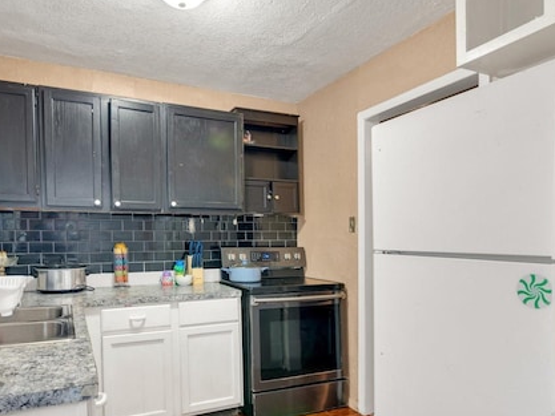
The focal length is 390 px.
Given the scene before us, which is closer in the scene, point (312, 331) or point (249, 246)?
point (312, 331)

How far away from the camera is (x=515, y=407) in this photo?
1.04 metres

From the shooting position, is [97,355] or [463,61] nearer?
[463,61]

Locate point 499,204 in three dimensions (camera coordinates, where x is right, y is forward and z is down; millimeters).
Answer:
(596, 1113, -7)

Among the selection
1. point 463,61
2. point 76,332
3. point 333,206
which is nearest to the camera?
point 76,332

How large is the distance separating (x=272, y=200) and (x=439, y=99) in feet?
4.53

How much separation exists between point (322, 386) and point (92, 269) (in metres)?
1.80

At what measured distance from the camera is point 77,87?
260 cm

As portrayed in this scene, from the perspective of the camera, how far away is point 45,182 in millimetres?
2277

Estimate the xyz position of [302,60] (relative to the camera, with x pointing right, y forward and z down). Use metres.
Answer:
(0.15, 2.66, -0.97)

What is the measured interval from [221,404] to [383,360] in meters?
1.37

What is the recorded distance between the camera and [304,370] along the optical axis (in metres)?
2.58

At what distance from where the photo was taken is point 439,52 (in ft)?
7.27

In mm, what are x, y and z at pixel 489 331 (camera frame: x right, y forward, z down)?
(586, 1120, 350)

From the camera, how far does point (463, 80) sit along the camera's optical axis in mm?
2099

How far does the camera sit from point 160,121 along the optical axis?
2.65 metres

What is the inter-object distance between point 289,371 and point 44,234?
6.22 ft

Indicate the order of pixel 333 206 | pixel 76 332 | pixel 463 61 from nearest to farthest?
1. pixel 76 332
2. pixel 463 61
3. pixel 333 206

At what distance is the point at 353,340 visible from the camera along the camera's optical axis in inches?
107

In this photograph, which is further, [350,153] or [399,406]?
[350,153]

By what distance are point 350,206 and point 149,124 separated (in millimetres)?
1505

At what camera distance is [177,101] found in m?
2.97

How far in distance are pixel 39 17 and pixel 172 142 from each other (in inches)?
39.9
